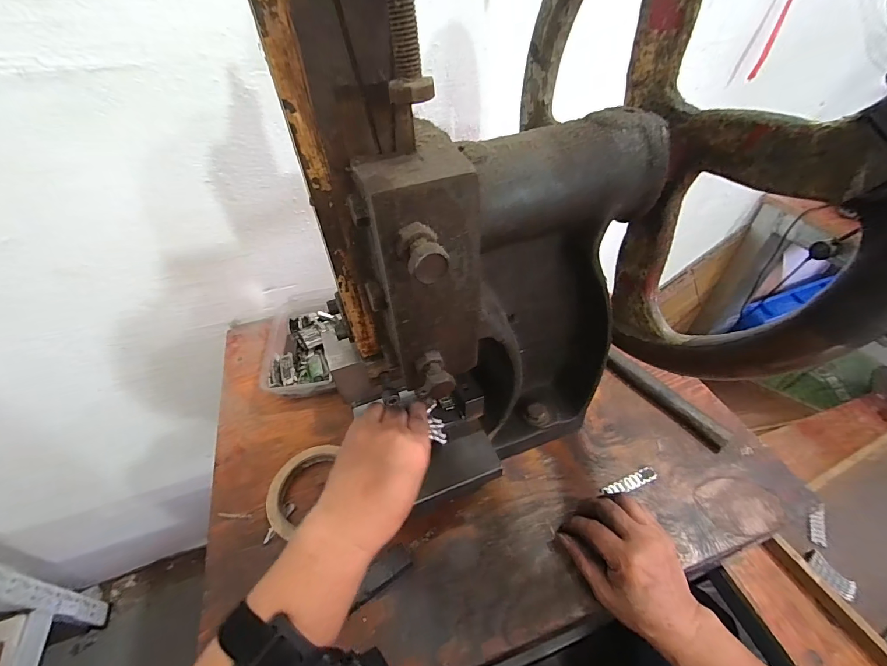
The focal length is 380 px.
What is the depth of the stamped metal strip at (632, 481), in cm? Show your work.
Opposite edges: (601, 495), (654, 470)
Physical size: about 6.2 cm
Size in pixels = sqrt((654 - 601)^2 + (495 - 470)^2) = 59 px
Depth = focal length * physical size / size in pixels = 380 * 6.2 / 59 = 39.9 cm
